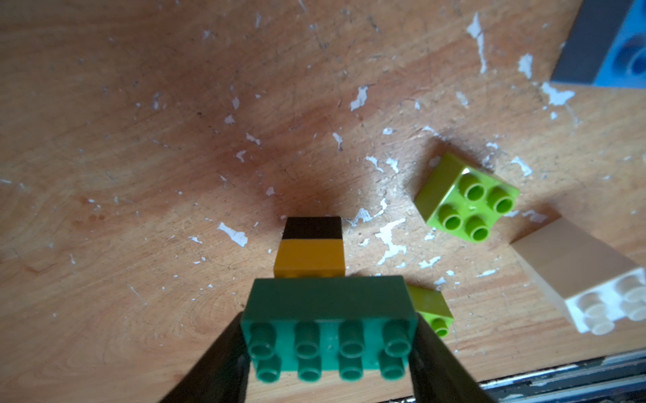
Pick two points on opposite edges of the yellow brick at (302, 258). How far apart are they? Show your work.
Physical size ≈ 3.2 cm
Edge pixels: (276, 258), (344, 258)
Apparent size = 344 - 276 = 68 px
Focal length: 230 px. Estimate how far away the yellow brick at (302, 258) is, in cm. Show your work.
Distance = focal length · physical size / apparent size = 230 · 3.2 / 68 = 10.8 cm
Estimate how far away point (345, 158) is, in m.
0.12
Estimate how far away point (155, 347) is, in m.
0.19
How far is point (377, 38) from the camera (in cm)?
9.3
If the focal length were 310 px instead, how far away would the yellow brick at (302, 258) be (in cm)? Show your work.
Distance = focal length · physical size / apparent size = 310 · 3.2 / 68 = 14.6 cm
